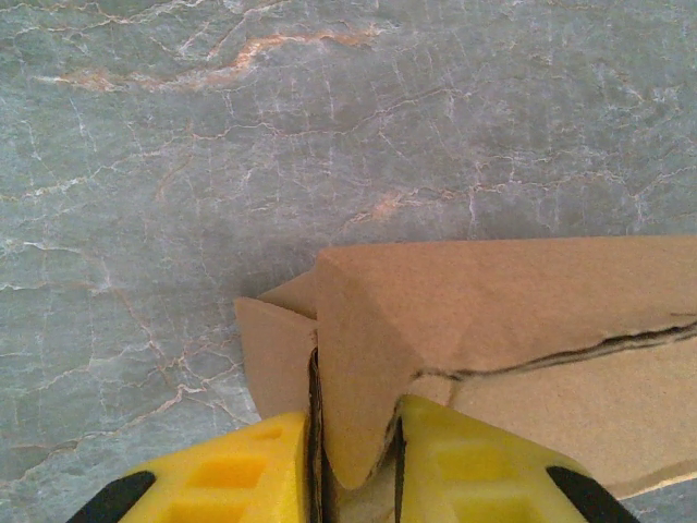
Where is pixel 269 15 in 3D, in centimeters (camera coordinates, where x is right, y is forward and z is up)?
(-4.0, 23.2, 13.5)

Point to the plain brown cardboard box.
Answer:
(512, 295)

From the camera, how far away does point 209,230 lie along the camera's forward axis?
0.749 ft

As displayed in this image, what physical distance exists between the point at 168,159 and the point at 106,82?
0.151ft

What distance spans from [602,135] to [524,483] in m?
0.323

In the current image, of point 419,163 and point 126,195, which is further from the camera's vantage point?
point 419,163

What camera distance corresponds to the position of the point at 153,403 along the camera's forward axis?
0.733 ft

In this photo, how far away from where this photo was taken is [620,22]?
30.8 centimetres

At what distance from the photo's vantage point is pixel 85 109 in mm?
208

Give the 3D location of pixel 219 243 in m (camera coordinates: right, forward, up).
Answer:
(-0.066, 0.230, 0.010)

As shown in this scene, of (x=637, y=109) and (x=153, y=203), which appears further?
(x=637, y=109)

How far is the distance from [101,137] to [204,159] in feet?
0.161

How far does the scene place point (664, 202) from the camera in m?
0.329

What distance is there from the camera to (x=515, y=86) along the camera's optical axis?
28.3 cm

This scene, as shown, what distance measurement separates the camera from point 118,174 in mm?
214

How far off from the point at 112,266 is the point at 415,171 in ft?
0.582

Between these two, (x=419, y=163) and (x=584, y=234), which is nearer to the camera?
(x=419, y=163)

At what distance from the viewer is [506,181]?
284 mm
